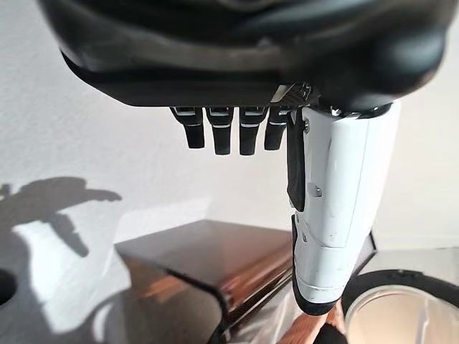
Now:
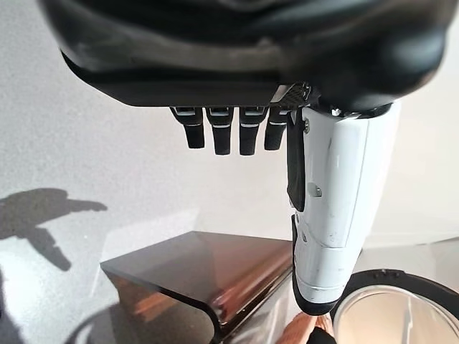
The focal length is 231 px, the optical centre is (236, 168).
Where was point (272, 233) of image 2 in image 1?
[285, 227]
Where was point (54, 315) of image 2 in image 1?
[69, 291]
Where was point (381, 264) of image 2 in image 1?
[398, 265]
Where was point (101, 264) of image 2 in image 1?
[115, 245]
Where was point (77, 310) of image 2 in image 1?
[91, 288]
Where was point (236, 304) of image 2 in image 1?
[244, 292]
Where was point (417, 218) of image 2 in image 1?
[440, 219]
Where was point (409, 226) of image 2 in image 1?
[431, 227]
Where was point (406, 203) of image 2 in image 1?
[428, 204]
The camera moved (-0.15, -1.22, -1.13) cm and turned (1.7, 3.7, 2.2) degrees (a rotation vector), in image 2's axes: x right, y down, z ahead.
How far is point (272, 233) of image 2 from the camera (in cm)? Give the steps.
Same point in image 1: (285, 227)
Lens distortion: small
Without the rotation = (285, 227) rotated by (-1.7, -3.7, -2.2) degrees = (272, 232)
Disparity in y = 232 - 233 = -1 px, too small to triangulate
Estimated depth ~ 99.0 cm
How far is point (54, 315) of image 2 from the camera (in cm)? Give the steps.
Same point in image 1: (69, 291)
Lens distortion: small
Without the rotation = (69, 291) rotated by (-1.7, -3.7, -2.2) degrees = (47, 314)
Disparity in x = 47 - 54 = -7 px, too small to triangulate
Estimated depth ~ 43.2 cm
